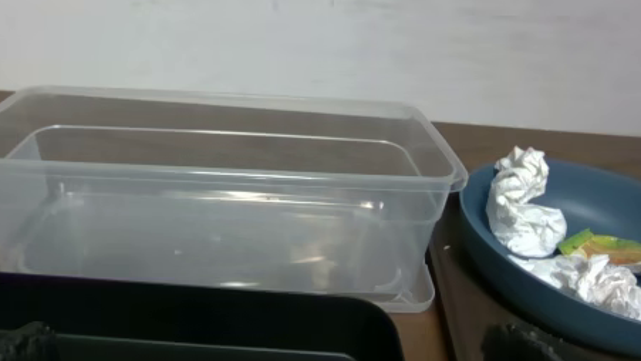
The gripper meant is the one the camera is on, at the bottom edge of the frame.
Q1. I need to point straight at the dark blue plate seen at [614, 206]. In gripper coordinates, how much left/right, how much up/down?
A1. right: 306 mm; down: 126 mm

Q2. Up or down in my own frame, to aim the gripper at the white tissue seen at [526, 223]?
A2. down

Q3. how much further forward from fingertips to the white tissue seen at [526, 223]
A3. 251 mm

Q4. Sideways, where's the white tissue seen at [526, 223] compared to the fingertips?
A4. right: 210 mm

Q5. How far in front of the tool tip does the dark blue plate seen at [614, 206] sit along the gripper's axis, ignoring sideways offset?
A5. 284 mm

